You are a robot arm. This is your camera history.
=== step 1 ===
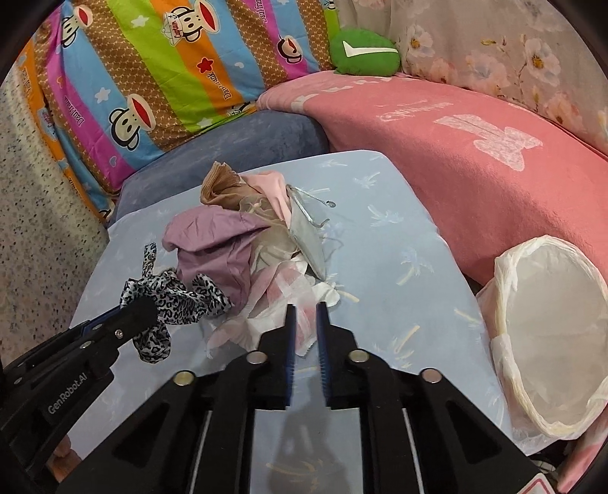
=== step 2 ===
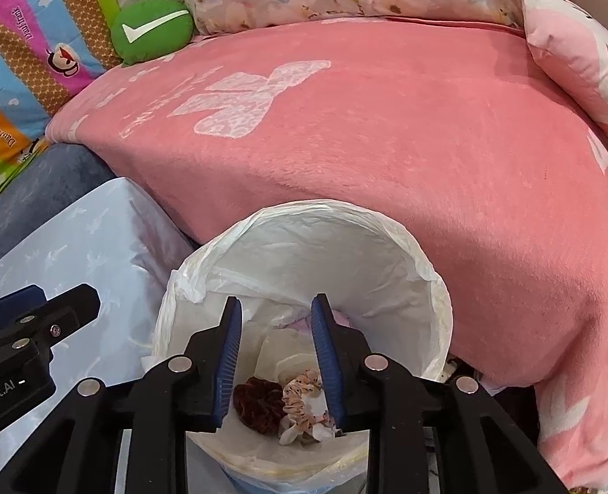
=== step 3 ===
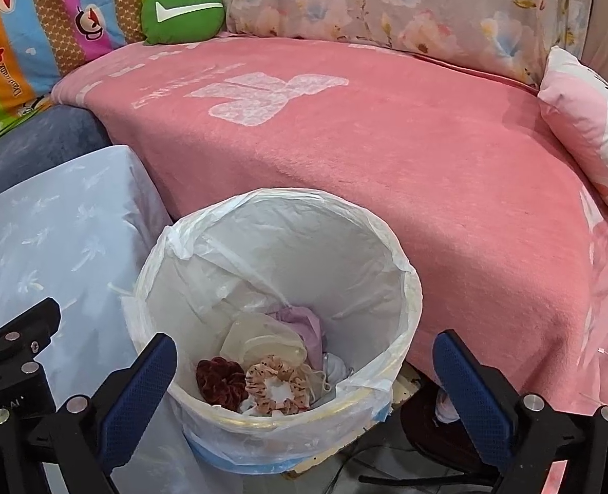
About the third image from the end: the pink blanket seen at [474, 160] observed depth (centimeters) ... 28.2
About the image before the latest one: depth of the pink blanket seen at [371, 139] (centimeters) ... 31.8
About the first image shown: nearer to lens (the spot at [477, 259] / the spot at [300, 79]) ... spot at [477, 259]
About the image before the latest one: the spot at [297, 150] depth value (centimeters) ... 32.7
